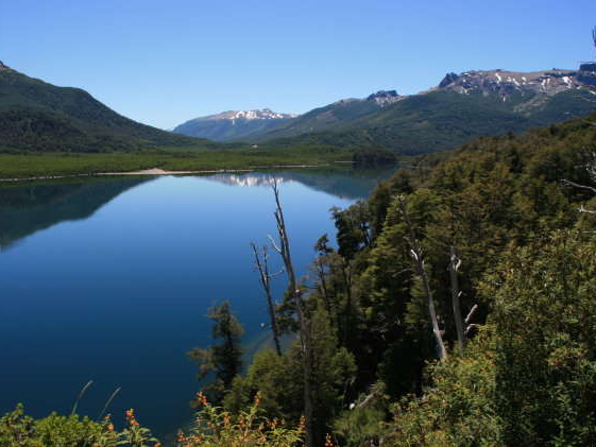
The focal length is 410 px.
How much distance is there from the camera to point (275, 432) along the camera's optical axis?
8.01m

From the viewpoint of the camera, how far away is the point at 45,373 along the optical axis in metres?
27.8

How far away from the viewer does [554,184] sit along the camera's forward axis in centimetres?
3292

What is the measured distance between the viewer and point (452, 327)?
2238 cm

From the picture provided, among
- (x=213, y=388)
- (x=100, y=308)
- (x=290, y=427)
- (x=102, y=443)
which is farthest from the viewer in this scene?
(x=100, y=308)

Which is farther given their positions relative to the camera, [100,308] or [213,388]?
[100,308]

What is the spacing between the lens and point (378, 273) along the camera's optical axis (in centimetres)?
3054

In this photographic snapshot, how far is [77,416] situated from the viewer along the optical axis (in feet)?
22.3

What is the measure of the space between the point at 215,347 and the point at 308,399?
14.7 metres

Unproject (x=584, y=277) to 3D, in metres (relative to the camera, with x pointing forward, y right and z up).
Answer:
(7.66, 5.41, -1.02)

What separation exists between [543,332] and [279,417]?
47.3 ft

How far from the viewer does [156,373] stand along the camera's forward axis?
27.7m

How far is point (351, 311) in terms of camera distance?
29.1m

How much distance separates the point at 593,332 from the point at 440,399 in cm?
334

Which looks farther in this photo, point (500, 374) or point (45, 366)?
point (45, 366)

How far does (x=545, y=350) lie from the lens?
7476 mm

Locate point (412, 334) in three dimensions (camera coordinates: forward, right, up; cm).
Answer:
(2529, 711, -690)

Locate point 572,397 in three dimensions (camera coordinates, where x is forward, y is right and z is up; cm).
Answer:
(690, 465, -296)

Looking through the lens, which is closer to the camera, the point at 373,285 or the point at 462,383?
the point at 462,383

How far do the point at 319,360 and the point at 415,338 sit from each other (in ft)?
22.2

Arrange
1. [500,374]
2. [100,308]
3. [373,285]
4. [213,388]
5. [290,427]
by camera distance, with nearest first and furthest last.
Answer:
[500,374] < [290,427] < [213,388] < [373,285] < [100,308]

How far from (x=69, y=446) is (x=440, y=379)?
7484 mm

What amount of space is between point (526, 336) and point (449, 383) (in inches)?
80.7
